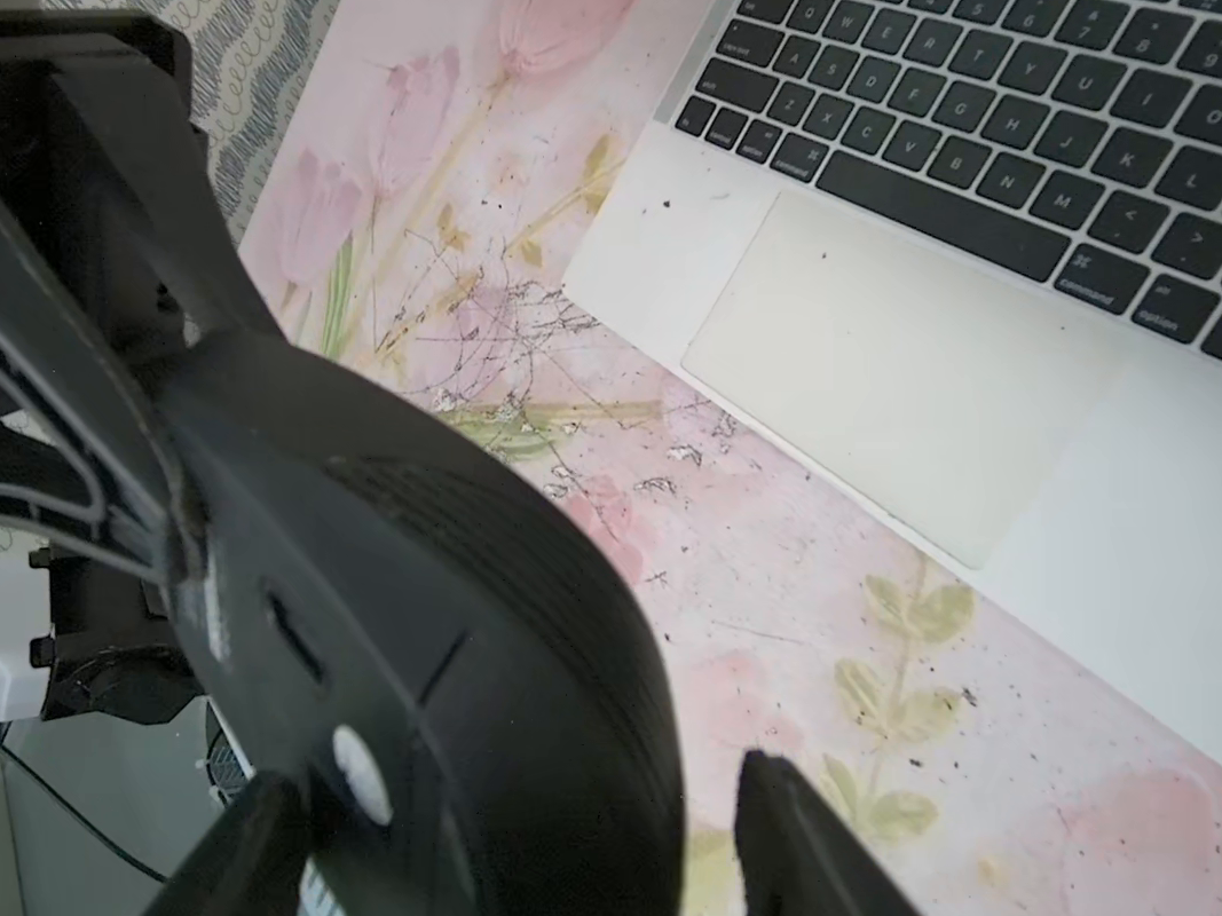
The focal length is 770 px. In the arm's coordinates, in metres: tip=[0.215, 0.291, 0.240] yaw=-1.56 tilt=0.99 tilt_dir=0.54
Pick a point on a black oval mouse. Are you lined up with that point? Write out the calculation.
Black oval mouse: at (436, 682)
Going straight down, the gripper lands at: (519, 804)
Error right in the image ≈ 0.015 m (as if seen from straight overhead; perspective puts the point's pixel left of the landing spot)
Error up in the image ≈ 0.014 m
Image right, in the arm's axes = (cos(yaw), sin(yaw)) = (cos(-1.56), sin(-1.56)) = (0.011, -1.000)
Image up, in the arm's axes = (-sin(yaw), cos(yaw)) = (1.000, 0.011)
Move = error right × image right + error up × image up = 0.015 × (0.011, -1.000) + 0.014 × (1.000, 0.011) = (0.014, -0.015) m
New position = tip + move = (0.215, 0.291) + (0.014, -0.015) = (0.229, 0.276) m
Length of the move = √(0.014² + (-0.015)²) = 0.021 m
Lined up (within 0.02 m)? 0.021 ≥ 0.02, so no
